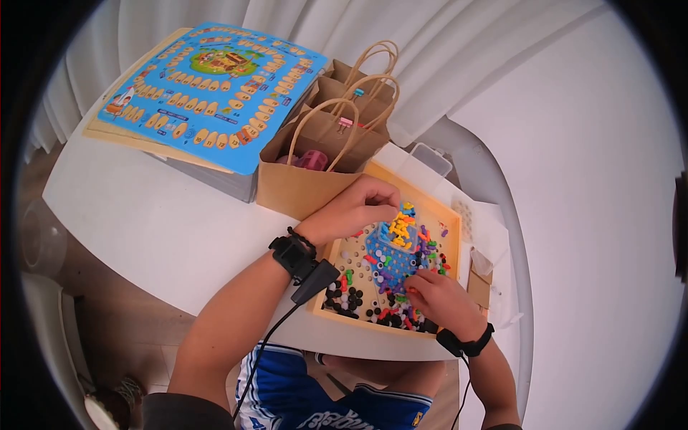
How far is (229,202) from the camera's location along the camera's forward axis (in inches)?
11.29

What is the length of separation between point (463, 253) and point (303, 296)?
446mm

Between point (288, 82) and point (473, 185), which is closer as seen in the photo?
point (288, 82)

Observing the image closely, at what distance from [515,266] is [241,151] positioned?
1743 millimetres

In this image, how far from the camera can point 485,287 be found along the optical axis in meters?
0.531

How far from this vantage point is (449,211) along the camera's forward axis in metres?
0.506

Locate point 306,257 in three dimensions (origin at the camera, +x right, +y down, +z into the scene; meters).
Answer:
(-0.057, 0.038, 0.265)

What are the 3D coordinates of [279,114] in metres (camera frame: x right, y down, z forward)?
(-0.090, -0.136, 0.233)

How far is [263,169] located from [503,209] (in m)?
1.715

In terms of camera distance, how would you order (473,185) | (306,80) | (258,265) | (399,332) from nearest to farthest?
(258,265)
(306,80)
(399,332)
(473,185)

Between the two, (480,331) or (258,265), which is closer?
(258,265)

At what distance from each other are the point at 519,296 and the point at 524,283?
0.112 metres

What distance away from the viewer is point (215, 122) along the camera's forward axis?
0.191 metres

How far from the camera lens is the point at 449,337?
0.338m

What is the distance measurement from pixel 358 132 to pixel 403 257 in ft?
0.841

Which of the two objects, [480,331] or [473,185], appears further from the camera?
[473,185]

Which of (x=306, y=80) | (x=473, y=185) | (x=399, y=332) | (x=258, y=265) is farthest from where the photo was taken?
(x=473, y=185)

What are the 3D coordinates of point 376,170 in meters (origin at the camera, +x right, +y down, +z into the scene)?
(0.046, -0.110, 0.418)

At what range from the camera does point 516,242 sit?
1262mm

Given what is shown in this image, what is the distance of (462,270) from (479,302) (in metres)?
0.107

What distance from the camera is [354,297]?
1.134 ft

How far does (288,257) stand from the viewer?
24.8cm

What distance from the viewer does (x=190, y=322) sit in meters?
0.201
